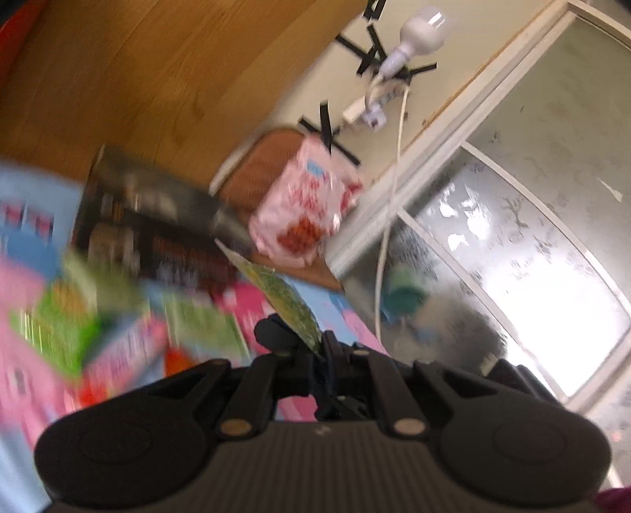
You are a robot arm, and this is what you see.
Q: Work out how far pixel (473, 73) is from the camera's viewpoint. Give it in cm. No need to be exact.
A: 62 cm.
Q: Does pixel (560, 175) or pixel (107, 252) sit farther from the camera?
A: Pixel (560, 175).
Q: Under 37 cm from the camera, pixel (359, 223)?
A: No.
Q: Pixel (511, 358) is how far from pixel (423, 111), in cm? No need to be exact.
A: 65 cm.
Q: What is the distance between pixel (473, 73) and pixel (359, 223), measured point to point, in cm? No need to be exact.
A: 58 cm.
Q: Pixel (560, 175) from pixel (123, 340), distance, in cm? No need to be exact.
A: 88 cm.
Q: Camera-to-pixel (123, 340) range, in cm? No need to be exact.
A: 18 cm.
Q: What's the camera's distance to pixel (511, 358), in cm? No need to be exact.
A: 56 cm.
